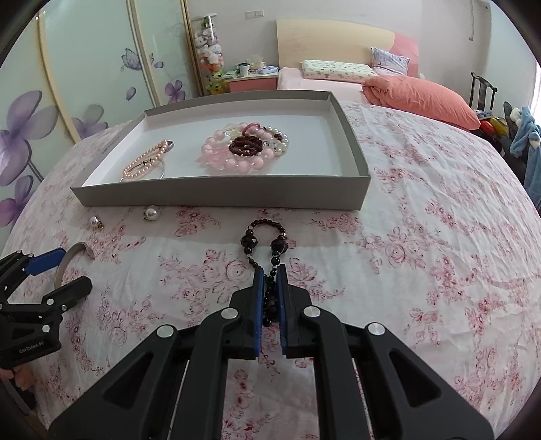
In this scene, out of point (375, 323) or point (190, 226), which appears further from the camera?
point (190, 226)

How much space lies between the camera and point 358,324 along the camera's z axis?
105 mm

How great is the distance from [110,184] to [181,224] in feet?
0.29

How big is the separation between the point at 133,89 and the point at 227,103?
1325 millimetres

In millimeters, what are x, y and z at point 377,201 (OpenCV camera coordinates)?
(93, -16, 164)

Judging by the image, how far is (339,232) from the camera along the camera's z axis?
0.15 meters

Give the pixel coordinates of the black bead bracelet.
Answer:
(267, 237)

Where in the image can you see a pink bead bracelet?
[233, 159]

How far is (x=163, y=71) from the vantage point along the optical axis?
1227 millimetres

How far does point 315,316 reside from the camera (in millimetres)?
74

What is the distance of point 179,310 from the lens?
0.12 metres

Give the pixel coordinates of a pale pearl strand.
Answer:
(281, 140)

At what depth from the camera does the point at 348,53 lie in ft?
4.76

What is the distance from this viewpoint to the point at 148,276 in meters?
0.14

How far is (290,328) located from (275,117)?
0.27m

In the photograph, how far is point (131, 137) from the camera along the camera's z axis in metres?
0.28

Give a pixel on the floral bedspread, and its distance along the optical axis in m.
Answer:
[423,254], 0.127 m

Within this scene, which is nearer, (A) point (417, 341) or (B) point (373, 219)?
(A) point (417, 341)

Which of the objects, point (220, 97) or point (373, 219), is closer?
point (373, 219)

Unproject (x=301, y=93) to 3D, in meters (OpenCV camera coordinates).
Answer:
(0.046, -0.187, 0.268)

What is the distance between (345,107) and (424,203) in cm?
22.7

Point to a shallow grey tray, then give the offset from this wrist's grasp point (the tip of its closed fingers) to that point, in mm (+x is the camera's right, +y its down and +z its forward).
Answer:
(216, 196), offset (-43, -54, 30)

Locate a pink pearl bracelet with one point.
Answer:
(144, 164)
